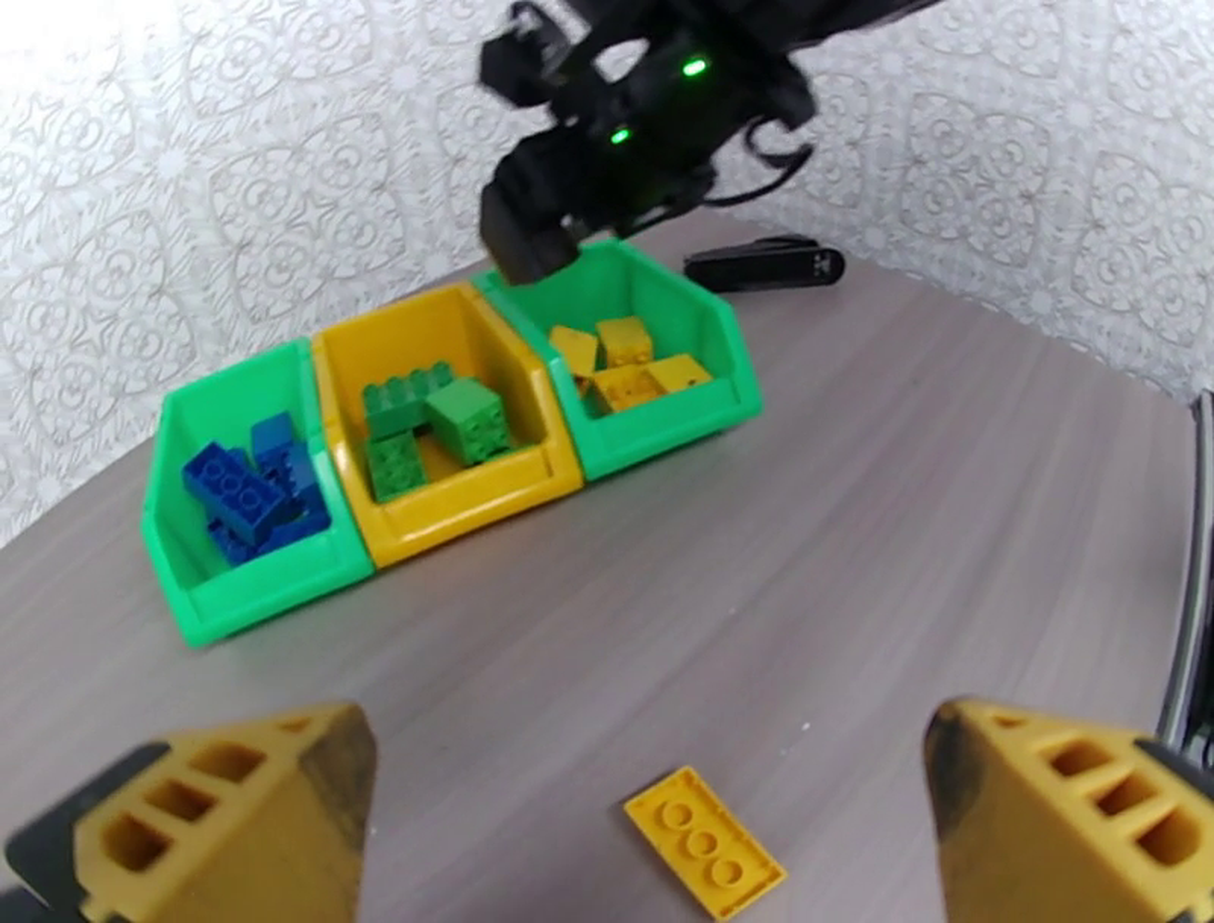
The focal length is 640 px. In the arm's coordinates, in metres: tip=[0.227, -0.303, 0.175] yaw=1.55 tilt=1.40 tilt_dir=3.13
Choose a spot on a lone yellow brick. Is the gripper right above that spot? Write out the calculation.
Lone yellow brick: pixel (704, 840)
Spot straight below the gripper: (654, 912)
Offset right in the image ≈ 0.020 m
Offset up in the image ≈ 0.030 m
Image right, in the arm's axes = (cos(yaw), sin(yaw)) = (cos(1.55), sin(1.55)) = (0.021, 1.000)
Image up, in the arm's axes = (-sin(yaw), cos(yaw)) = (-1.000, 0.021)
Move = offset right × image right + offset up × image up = 0.020 × (0.021, 1.000) + 0.030 × (-1.000, 0.021) = (-0.030, 0.021) m
Goal = tip + move = (0.227, -0.303) + (-0.030, 0.021) = (0.197, -0.282) m
Distance to move = √((-0.030)² + 0.021²) = 0.037 m
Lined up (within 0.02 m)? 0.037 ≥ 0.02, so no
